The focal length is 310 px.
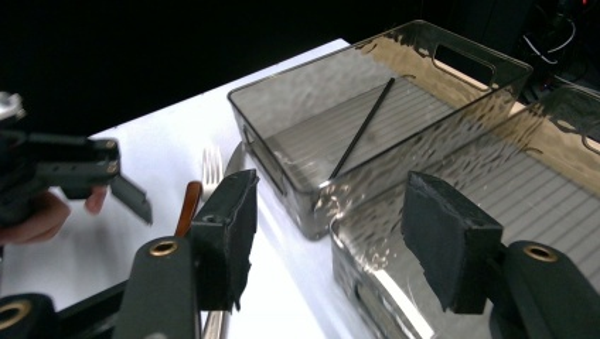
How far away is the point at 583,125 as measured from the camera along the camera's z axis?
272mm

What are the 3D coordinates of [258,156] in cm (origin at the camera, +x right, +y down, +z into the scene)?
(-4.1, -1.3, 30.9)

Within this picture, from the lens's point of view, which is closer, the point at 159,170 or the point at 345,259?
the point at 345,259

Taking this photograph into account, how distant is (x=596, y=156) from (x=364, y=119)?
218 mm

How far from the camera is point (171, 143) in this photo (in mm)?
388

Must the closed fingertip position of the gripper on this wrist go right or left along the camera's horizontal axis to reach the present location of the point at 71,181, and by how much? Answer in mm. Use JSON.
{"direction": "left", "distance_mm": 169}

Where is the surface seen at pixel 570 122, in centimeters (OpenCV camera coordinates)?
(24.8, -4.3, 27.9)

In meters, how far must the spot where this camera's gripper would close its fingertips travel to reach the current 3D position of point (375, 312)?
0.126

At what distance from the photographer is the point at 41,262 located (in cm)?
29.5

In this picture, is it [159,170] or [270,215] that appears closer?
[270,215]

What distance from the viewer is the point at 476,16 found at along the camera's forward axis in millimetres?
1098

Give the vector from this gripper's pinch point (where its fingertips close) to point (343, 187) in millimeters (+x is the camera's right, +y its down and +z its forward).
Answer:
(24, 7, 121)

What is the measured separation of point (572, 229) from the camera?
25.8 cm

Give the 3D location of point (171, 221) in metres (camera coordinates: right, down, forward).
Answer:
(-0.128, 0.052, 0.309)

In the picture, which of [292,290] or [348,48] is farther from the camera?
[348,48]

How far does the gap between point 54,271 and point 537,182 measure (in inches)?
18.27

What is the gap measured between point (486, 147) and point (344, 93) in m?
0.184

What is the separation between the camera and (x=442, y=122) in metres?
0.253

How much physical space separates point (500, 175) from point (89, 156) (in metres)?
0.362

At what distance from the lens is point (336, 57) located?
35.3 centimetres

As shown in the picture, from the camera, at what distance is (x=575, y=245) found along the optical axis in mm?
249

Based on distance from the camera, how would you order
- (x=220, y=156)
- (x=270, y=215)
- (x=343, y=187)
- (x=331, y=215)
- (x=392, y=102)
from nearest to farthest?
(x=343, y=187)
(x=331, y=215)
(x=270, y=215)
(x=220, y=156)
(x=392, y=102)

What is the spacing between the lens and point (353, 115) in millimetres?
383

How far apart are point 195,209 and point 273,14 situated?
54.9 centimetres

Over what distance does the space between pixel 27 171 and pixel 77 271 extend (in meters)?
0.126

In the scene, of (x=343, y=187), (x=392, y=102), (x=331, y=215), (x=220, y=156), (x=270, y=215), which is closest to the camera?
(x=343, y=187)

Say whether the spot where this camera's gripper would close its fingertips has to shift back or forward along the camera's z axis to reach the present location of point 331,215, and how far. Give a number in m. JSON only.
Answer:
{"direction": "forward", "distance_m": 0.142}
